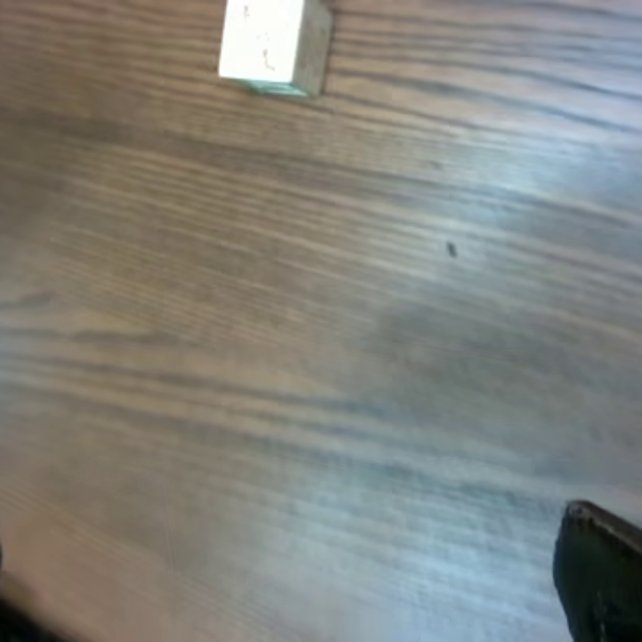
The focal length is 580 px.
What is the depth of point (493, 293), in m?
0.21
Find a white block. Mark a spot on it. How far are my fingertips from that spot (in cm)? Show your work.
Where the fingertips would meet: at (271, 531), depth ≈ 9.5 cm
White block: at (275, 29), depth ≈ 19.9 cm
Forward = object depth - fingertip depth = 19.9 - 9.5 = 10.4 cm
Right of the fingertips ≈ 0.1 cm
Down from the fingertips ≈ -13.5 cm
Total distance = √(forward² + right² + down²) = √(10.4² + 0.1² + (-13.5)²) = 17.0 cm
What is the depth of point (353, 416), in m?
0.24
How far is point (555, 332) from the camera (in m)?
0.20
